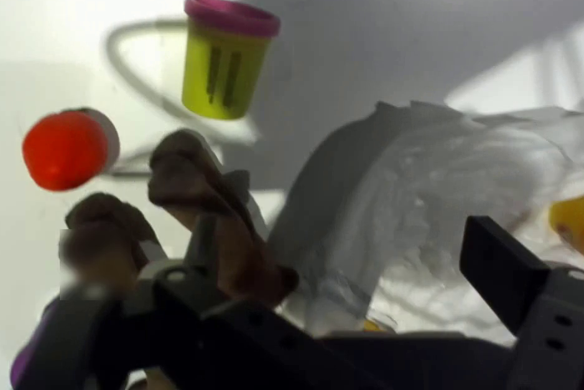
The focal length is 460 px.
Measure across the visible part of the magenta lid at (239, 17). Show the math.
True size ≈ 5.1 cm
Edge pixels: (184, 6), (279, 26)
Apparent size = √((279 - 184)² + (26 - 6)²) = 97 px
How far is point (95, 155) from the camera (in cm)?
25.3
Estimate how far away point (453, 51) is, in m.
0.277
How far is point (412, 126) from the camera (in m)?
0.291
